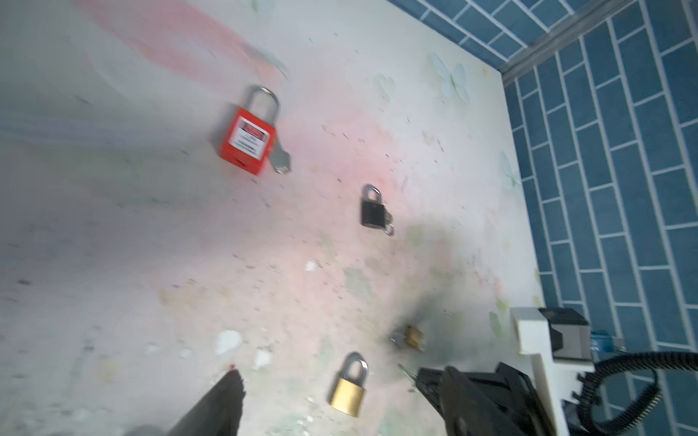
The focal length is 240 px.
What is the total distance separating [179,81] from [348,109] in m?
0.19

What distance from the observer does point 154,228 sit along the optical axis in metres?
0.20

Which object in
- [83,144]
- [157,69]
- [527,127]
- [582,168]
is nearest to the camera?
[83,144]

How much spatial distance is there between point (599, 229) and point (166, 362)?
73.7 cm

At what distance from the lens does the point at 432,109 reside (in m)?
0.42

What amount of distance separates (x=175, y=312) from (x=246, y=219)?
9.3 cm

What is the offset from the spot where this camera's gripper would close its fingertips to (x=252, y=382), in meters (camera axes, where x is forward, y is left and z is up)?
(0.126, 0.078, -0.069)

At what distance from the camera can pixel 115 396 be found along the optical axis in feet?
0.57

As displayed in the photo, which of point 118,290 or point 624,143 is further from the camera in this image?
point 624,143

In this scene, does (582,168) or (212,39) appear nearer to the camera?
(212,39)

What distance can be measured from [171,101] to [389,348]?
1.094 ft

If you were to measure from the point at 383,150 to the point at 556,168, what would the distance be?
47.8 cm

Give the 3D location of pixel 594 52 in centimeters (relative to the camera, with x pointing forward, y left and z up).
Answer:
(50.4, -52.3, 35.7)

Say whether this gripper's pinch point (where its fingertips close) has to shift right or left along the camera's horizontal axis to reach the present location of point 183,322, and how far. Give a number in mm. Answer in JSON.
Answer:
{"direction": "left", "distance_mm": 128}

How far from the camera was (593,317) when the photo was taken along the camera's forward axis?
0.50 m

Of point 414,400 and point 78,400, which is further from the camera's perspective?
point 414,400

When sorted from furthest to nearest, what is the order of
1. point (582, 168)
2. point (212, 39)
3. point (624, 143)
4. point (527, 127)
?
point (527, 127) → point (582, 168) → point (624, 143) → point (212, 39)

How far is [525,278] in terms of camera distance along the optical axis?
499mm

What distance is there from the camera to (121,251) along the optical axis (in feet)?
0.62

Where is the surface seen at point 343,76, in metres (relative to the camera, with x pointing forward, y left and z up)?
(0.331, -0.005, 0.205)

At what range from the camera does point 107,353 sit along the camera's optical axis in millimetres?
176

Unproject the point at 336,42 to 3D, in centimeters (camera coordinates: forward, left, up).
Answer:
(33.5, 0.4, 25.1)

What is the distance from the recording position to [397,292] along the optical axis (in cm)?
32.1

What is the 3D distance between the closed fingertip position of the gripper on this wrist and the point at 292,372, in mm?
167

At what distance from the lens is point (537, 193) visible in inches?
23.07

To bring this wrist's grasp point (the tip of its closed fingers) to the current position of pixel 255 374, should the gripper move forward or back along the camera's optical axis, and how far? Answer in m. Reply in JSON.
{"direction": "forward", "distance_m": 0.128}

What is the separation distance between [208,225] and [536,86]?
0.77 meters
